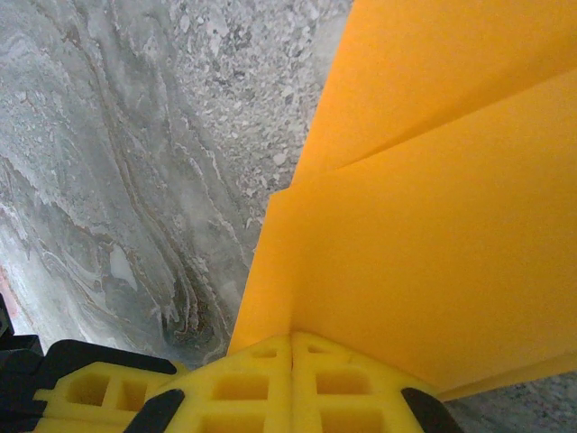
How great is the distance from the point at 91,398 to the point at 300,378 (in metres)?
0.076

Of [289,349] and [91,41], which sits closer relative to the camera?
[289,349]

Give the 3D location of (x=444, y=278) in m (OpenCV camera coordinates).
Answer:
(0.027, 0.011, 0.062)

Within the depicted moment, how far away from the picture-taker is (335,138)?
72 millimetres

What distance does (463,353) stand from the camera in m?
0.063

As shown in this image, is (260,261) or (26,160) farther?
(26,160)

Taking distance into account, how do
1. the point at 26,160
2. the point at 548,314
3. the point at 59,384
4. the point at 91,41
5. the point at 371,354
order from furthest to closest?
1. the point at 26,160
2. the point at 91,41
3. the point at 59,384
4. the point at 371,354
5. the point at 548,314

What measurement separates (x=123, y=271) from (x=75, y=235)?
46 mm

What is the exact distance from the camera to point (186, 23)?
92mm

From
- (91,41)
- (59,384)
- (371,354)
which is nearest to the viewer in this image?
(371,354)

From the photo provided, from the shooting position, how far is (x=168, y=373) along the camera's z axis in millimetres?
117

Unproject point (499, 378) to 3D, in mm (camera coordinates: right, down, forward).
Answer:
(37, 29, 62)

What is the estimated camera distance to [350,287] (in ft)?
0.249

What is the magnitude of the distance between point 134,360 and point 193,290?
1.17 inches

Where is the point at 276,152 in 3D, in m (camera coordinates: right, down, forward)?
(-0.003, -0.015, 0.083)

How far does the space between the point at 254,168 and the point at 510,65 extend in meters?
0.057

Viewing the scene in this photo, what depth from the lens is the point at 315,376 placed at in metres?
0.069

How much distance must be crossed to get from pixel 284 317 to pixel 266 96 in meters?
0.055

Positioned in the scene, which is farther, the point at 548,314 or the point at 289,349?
the point at 289,349

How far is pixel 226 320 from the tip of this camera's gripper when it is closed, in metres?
0.028

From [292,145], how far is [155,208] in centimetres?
6.5

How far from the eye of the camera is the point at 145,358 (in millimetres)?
119

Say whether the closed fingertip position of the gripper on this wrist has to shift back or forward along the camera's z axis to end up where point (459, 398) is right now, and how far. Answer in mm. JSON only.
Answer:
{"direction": "back", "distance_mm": 24}

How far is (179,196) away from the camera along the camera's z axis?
112 millimetres

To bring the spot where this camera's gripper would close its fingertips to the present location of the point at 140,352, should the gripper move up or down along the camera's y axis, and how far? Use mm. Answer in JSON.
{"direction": "down", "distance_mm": 26}

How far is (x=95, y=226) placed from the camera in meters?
0.157

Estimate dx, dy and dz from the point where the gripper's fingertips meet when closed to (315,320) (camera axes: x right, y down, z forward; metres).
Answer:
(0.005, -0.010, -0.009)
